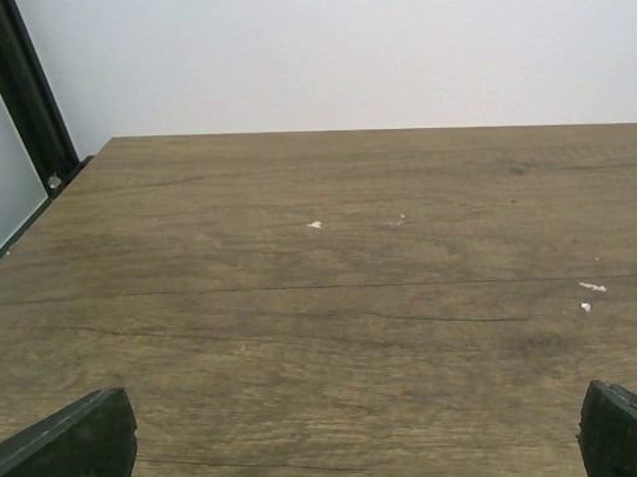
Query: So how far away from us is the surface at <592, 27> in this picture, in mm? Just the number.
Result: 407
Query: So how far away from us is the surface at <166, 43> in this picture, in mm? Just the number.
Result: 439
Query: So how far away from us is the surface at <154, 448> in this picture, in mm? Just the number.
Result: 215
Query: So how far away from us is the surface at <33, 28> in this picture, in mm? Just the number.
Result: 437
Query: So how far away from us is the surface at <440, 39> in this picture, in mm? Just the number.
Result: 423
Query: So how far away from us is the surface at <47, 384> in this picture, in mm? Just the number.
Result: 248
